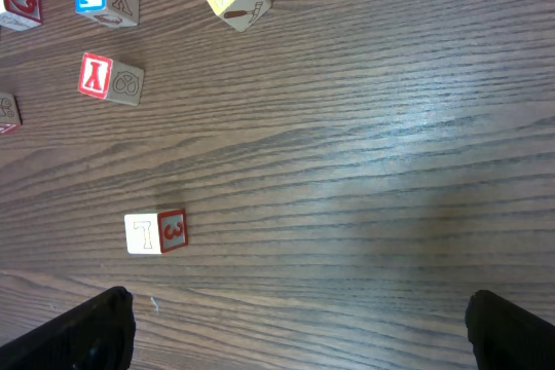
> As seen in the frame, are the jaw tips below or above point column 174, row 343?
above
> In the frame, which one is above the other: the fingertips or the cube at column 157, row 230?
the cube at column 157, row 230
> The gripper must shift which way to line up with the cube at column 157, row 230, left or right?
left
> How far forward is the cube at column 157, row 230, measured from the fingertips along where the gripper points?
12.7cm
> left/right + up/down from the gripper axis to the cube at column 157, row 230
left: 10.7cm, down: 5.6cm
